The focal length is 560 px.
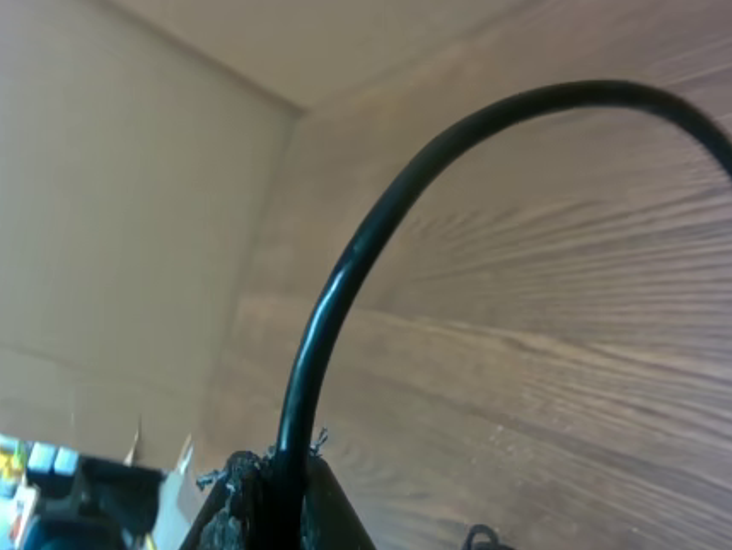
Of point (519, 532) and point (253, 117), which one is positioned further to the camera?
point (253, 117)

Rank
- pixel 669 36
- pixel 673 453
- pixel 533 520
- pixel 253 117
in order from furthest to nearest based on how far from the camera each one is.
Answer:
1. pixel 253 117
2. pixel 669 36
3. pixel 533 520
4. pixel 673 453

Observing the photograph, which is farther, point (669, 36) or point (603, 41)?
point (603, 41)

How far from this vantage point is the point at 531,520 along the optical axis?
1.434ft

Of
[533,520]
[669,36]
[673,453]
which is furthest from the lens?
[669,36]

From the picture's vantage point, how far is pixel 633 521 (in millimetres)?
381

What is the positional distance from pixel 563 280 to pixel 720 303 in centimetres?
12.0

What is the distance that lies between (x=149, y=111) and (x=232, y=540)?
41.83 inches

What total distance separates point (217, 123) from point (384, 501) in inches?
31.09

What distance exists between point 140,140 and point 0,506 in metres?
3.38

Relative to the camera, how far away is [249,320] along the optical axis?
1.00m

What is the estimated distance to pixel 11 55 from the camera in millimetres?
871

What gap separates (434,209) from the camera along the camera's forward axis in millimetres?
665

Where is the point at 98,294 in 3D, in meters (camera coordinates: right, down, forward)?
(-0.484, 0.035, 0.948)

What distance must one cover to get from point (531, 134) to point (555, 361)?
0.24 metres

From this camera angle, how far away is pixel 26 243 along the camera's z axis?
2.898 feet

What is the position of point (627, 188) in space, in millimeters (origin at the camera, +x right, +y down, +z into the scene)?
(205, -68, 468)

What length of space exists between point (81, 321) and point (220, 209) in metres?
0.34

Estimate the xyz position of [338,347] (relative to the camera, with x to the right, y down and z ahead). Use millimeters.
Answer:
(-38, 96, 732)

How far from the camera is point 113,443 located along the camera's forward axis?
0.96m

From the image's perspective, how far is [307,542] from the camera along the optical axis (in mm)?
66

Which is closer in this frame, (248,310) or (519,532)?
(519,532)

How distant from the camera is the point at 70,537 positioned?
3.21 meters
